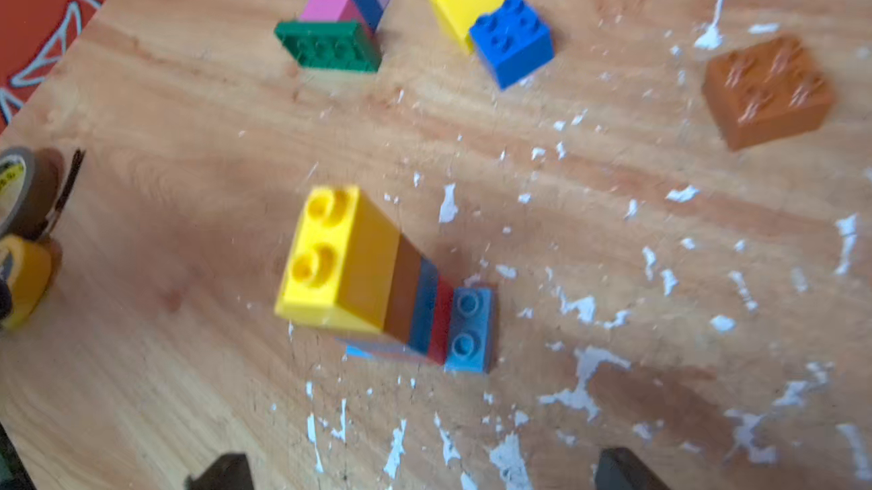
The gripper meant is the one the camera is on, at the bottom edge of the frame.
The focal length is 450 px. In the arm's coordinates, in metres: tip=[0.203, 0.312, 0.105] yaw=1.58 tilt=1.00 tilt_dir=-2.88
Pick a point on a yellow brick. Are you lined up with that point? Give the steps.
Yellow brick: pixel (336, 284)
Going straight down, the gripper lands at: (512, 476)
Gap right in the picture ≈ -0.022 m
Gap up in the picture ≈ 0.040 m
Picture right, in the arm's axes = (cos(yaw), sin(yaw)) = (cos(1.58), sin(1.58)) = (-0.009, 1.000)
Picture up, in the arm's axes = (-sin(yaw), cos(yaw)) = (-1.000, -0.009)
Move = gap right · picture right + gap up · picture up = -0.022 · (-0.009, 1.000) + 0.040 · (-1.000, -0.009) = (-0.040, -0.022) m
Target = tip + move = (0.203, 0.312) + (-0.040, -0.022) = (0.163, 0.290) m
Distance to move = √((-0.040)² + (-0.022)²) = 0.046 m
Lined up (within 0.02 m)? 0.046 ≥ 0.02, so no
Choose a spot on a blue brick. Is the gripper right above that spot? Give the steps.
Blue brick: pixel (511, 35)
Going straight down, the gripper lands at: (512, 476)
Gap right in the picture ≈ 0.021 m
Gap up in the picture ≈ 0.185 m
Picture right, in the arm's axes = (cos(yaw), sin(yaw)) = (cos(1.58), sin(1.58)) = (-0.009, 1.000)
Picture up, in the arm's axes = (-sin(yaw), cos(yaw)) = (-1.000, -0.009)
Move = gap right · picture right + gap up · picture up = 0.021 · (-0.009, 1.000) + 0.185 · (-1.000, -0.009) = (-0.185, 0.019) m
Target = tip + move = (0.203, 0.312) + (-0.185, 0.019) = (0.018, 0.331) m
Distance to move = √((-0.185)² + 0.019²) = 0.186 m
Lined up (within 0.02 m)? 0.186 ≥ 0.02, so no
